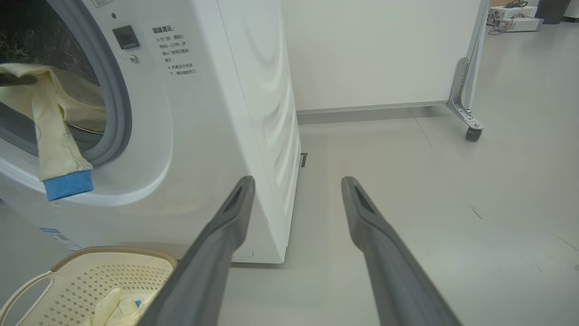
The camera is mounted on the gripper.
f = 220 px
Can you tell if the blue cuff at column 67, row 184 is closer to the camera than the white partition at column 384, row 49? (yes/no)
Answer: Yes
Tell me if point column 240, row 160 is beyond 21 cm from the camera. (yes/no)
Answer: Yes
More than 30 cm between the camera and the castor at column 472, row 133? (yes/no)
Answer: Yes
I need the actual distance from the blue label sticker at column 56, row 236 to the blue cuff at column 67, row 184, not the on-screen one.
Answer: About 32.2 cm
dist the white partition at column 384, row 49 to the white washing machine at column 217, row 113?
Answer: About 74.7 cm
